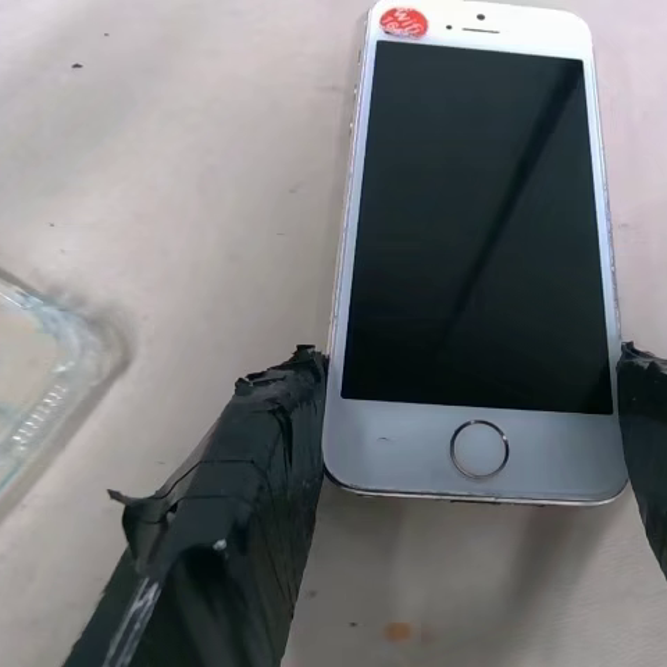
Width of the round home button please. Use cm. Tell me briefly. Answer: Best guess: 1.0 centimetres.
distance from camera to the white smartphone? Use cm. Tell me briefly. Answer: I'd estimate 10.6 centimetres.
